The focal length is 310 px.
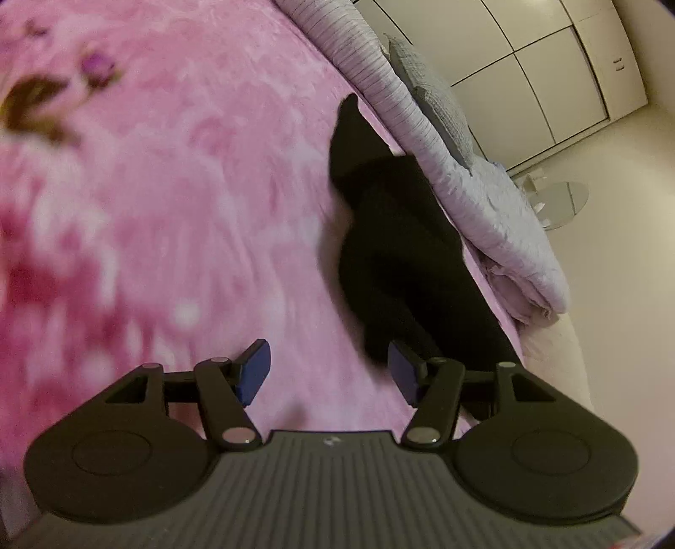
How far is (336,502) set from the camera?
43 mm

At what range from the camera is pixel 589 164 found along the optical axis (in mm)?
1656

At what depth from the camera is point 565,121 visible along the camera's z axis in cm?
175.4

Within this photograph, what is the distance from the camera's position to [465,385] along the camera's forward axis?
8.7 cm

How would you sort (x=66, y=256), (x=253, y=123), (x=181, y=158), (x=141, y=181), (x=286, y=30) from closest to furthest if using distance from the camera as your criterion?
(x=66, y=256), (x=141, y=181), (x=181, y=158), (x=253, y=123), (x=286, y=30)

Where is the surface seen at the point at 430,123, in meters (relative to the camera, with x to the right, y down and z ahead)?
(0.272, -0.401, 0.770)

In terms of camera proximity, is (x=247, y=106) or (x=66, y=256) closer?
(x=66, y=256)

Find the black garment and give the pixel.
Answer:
(392, 237)

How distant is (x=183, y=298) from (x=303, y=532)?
154mm

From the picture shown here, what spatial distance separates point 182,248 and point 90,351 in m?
0.088

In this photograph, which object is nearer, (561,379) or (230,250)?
(230,250)

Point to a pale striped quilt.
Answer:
[477,189]

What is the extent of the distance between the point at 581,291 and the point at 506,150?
1.306 m

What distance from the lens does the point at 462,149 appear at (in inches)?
35.42

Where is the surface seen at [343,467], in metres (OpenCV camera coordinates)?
(0.002, 0.038, 0.052)

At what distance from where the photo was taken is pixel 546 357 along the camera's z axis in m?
1.094

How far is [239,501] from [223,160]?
25.4 centimetres

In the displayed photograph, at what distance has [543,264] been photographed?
0.992 m

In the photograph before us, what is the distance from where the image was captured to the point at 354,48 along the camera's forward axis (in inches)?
24.19
